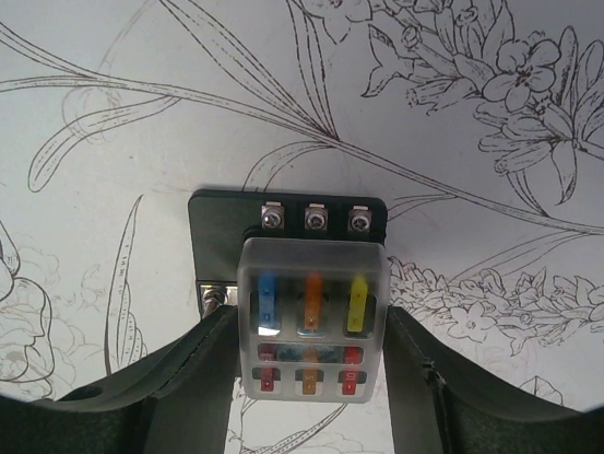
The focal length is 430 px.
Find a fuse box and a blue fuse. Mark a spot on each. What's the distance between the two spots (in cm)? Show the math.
Fuse box: at (310, 294), depth ≈ 14.0 cm
Blue fuse: at (267, 283), depth ≈ 13.7 cm
Offset across the image ≈ 1.4 cm
Depth offset = 14.0 - 13.7 = 0.3 cm
Straight-line distance = √(offset across the image² + depth offset²) = √(1.4² + 0.3²) = 1.4 cm
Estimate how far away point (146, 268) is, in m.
0.170
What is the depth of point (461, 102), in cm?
13.7
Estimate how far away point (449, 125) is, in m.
0.141
